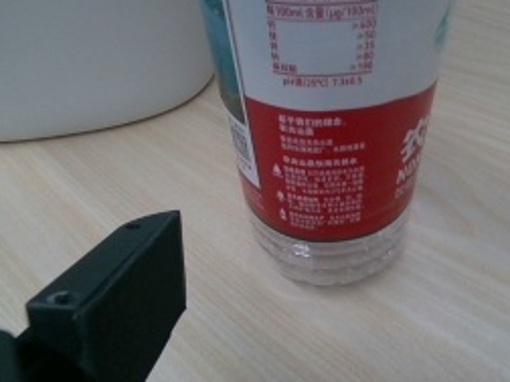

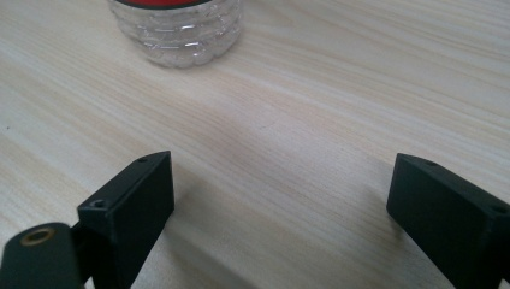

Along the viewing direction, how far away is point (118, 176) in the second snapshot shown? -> 2.7 inches
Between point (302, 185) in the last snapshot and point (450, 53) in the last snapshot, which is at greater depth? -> Point (450, 53) in the last snapshot
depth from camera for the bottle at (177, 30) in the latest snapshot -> 4.4 inches
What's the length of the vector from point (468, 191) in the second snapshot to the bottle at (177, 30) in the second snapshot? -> 4.5 inches
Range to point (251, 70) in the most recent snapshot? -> 5.3 inches
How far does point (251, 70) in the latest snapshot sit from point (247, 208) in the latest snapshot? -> 2.8 inches
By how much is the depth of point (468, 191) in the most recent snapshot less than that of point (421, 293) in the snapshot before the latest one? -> 3.9 inches
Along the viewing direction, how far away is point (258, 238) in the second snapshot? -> 3.8 inches
